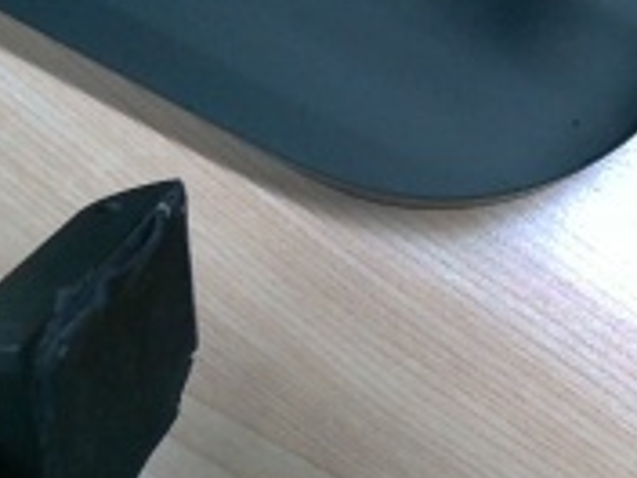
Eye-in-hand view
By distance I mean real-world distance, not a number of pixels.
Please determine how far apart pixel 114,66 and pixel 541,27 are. My estimate is 11.9 cm.
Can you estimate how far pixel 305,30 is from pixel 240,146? It comes to 3.7 cm.
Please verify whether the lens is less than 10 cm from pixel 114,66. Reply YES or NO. NO
